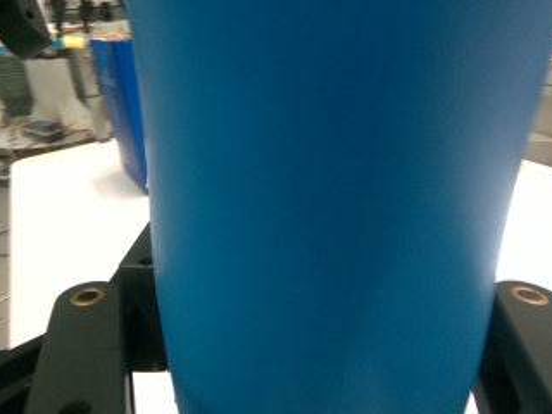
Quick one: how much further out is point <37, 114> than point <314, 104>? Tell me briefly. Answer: Point <37, 114> is farther by 324.9 cm.
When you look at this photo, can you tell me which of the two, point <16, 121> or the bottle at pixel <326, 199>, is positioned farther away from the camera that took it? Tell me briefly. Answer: Point <16, 121>, I'd say.
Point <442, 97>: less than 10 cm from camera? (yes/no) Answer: Yes
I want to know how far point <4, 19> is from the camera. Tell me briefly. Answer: Roughly 32.8 cm from the viewpoint.
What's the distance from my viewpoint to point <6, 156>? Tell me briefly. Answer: Point <6, 156> sits about 298.4 cm away.
